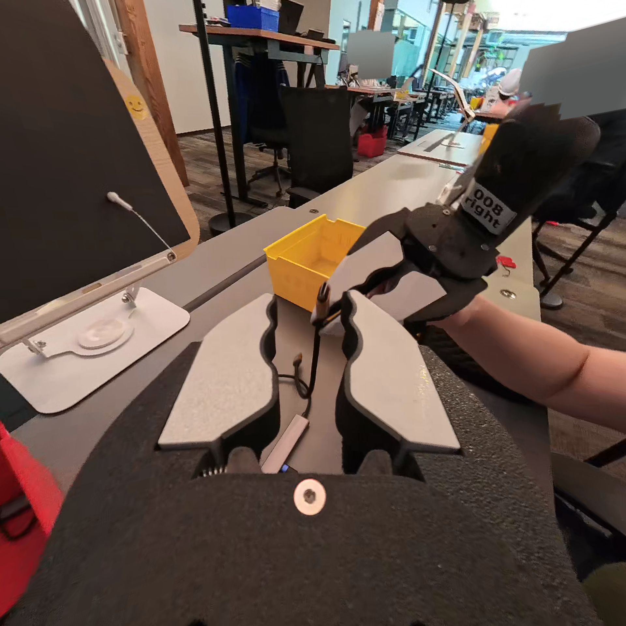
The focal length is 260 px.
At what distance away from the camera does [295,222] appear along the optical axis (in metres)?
0.790

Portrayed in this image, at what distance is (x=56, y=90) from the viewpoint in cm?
27.1

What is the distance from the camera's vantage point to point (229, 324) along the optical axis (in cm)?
10.1

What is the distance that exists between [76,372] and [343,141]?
161.2 centimetres

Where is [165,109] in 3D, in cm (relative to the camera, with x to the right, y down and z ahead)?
(-134.6, -186.0, 239.6)

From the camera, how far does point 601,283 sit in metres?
1.977

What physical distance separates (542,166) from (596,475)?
0.561m

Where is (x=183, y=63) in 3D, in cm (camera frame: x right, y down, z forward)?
(-202.2, -389.5, 409.8)

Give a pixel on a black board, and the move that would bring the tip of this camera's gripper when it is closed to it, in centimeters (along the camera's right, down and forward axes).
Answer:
(78, 169), offset (-25.6, -14.8, 14.3)

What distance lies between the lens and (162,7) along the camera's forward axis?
11.831 ft

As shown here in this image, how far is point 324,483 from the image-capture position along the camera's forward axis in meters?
0.051

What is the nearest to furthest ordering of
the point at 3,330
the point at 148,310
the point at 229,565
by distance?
the point at 229,565 < the point at 3,330 < the point at 148,310

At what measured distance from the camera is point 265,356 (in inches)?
3.48

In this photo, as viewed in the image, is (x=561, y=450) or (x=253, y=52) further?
(x=253, y=52)

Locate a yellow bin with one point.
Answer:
(305, 267)

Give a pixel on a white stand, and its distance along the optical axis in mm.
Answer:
(101,342), 403 mm

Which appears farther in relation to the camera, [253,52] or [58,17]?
[253,52]

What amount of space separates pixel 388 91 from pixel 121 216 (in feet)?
15.264

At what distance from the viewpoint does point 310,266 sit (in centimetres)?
62.3

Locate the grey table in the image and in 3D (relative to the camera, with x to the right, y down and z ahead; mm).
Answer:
(382,189), at (312, -550, 1173)

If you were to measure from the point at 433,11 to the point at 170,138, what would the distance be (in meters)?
5.677

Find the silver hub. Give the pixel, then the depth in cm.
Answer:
(284, 440), 32.6 cm
